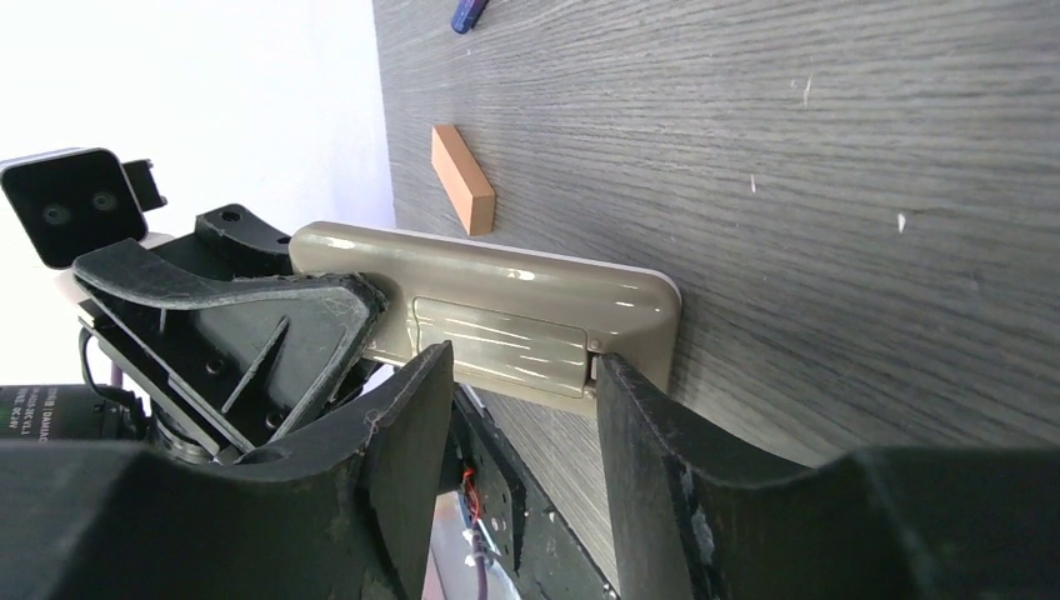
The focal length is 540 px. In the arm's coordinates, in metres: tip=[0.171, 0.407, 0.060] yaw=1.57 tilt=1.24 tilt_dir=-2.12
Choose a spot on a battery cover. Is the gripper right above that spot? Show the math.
Battery cover: at (500, 344)
Where the gripper would land: (557, 356)
Offset right in the picture ≈ -0.015 m
Offset up in the picture ≈ 0.000 m
Picture right, in the arm's axes = (cos(yaw), sin(yaw)) = (cos(1.57), sin(1.57)) = (0.001, 1.000)
Picture up, in the arm's axes = (-sin(yaw), cos(yaw)) = (-1.000, 0.001)
Move = offset right × picture right + offset up × picture up = -0.015 × (0.001, 1.000) + 0.000 × (-1.000, 0.001) = (0.000, -0.015) m
New position = tip + move = (0.171, 0.407) + (0.000, -0.015) = (0.171, 0.392) m
Length of the move = √(0.000² + (-0.015)²) = 0.015 m
Lined up (within 0.02 m)? 0.015 < 0.02, so yes
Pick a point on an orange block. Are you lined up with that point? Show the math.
Orange block: at (463, 179)
Where the gripper would land: (557, 356)
Offset right in the picture ≈ -0.155 m
Offset up in the picture ≈ 0.028 m
Picture right, in the arm's axes = (cos(yaw), sin(yaw)) = (cos(1.57), sin(1.57)) = (0.001, 1.000)
Picture up, in the arm's axes = (-sin(yaw), cos(yaw)) = (-1.000, 0.001)
Move = offset right × picture right + offset up × picture up = -0.155 × (0.001, 1.000) + 0.028 × (-1.000, 0.001) = (-0.028, -0.155) m
New position = tip + move = (0.171, 0.407) + (-0.028, -0.155) = (0.143, 0.252) m
Length of the move = √((-0.028)² + (-0.155)²) = 0.158 m
Lined up (within 0.02 m)? 0.158 ≥ 0.02, so no
